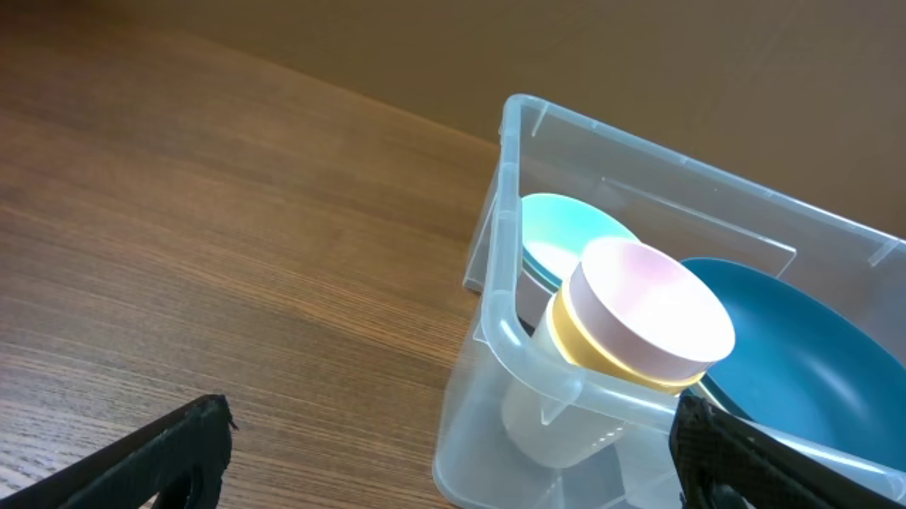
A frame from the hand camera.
- How far do the fingertips need to slide left or right to match up with the container at (697, 211)? Use millimeters. Digits only. Use signs: + is right.
= 204
- How far do the fingertips need to slide left or right to match up with the light blue bowl at (564, 224)? Use millimeters. Digits only. Positive means right.
= 89
- How far ahead of the fingertips, along the gripper's axis, is the container at (697, 211)? Use millimeters. Digits only.
= 293
